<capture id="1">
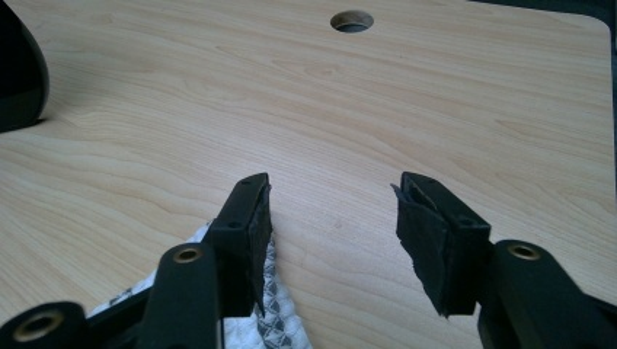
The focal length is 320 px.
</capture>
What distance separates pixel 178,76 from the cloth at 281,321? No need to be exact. Estimated: 27 centimeters.
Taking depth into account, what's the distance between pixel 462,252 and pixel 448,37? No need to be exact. roughly 33 centimeters
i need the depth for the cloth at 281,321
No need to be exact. It's about 17 centimeters away.
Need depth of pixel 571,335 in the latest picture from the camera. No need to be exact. 5 centimeters, roughly.
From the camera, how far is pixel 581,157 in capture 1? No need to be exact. 23 centimeters from the camera.
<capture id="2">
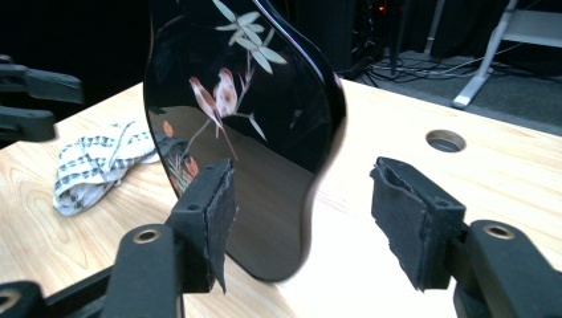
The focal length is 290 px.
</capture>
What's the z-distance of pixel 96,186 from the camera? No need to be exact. About 35 centimeters.
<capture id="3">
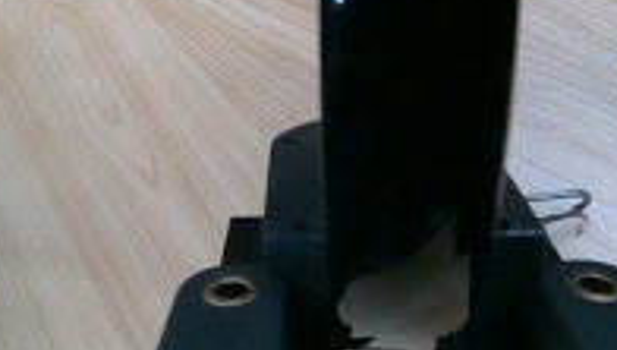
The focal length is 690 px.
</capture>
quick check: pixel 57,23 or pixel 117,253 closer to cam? Pixel 117,253 is the nearer one.
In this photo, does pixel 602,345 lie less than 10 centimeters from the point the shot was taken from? Yes
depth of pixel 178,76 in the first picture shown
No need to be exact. Somewhere near 33 centimeters.
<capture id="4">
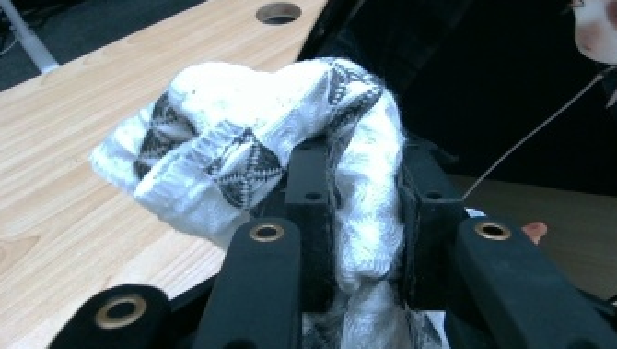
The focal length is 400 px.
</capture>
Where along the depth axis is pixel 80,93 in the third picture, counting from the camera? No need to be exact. That's 35 centimeters.
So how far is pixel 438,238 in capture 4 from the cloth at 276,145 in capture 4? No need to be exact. roughly 4 centimeters
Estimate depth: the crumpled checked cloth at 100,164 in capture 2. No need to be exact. Somewhere near 35 centimeters.
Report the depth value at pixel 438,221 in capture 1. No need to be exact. Roughly 8 centimeters from the viewpoint.
